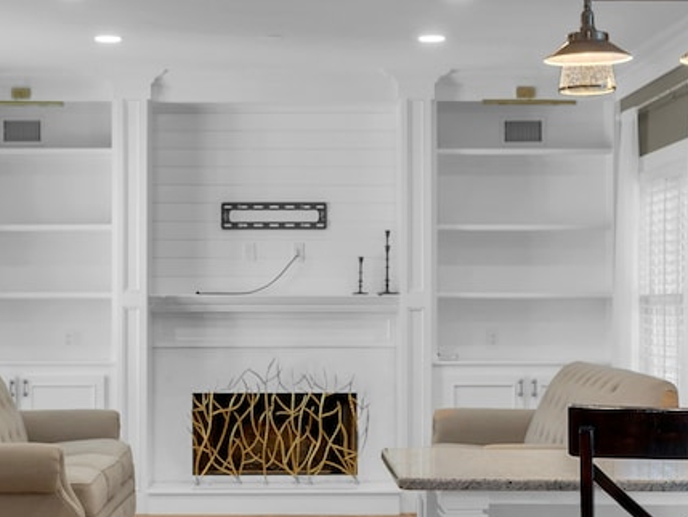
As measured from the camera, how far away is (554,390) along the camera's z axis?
6234 millimetres

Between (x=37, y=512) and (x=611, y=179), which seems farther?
(x=611, y=179)

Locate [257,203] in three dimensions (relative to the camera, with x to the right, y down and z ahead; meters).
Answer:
(-0.55, -0.35, 7.78)

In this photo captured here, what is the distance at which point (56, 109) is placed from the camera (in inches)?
307

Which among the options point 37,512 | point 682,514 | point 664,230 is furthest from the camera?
point 664,230

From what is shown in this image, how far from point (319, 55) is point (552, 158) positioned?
178cm

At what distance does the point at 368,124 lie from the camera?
25.7ft

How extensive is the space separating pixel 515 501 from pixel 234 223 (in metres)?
4.84

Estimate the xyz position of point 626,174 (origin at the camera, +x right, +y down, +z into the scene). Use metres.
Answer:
(1.66, -0.50, 7.29)

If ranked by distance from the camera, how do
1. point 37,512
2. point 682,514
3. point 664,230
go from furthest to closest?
point 664,230 → point 37,512 → point 682,514

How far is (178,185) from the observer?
7.76 m

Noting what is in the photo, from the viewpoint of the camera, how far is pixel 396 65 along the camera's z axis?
24.2 ft

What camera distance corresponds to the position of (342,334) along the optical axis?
7708 mm

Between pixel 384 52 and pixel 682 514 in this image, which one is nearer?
pixel 682 514

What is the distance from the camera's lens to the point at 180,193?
7.76 metres

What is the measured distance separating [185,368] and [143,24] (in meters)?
2.37

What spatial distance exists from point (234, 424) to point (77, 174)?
190cm

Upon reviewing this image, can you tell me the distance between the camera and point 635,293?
7.29 metres

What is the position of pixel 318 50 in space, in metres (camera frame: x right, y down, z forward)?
(-0.15, -1.17, 6.93)

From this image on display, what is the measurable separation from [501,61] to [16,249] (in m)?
3.27

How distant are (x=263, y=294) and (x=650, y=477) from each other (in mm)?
4977

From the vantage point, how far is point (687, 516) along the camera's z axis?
317cm

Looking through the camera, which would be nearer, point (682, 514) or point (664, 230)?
point (682, 514)
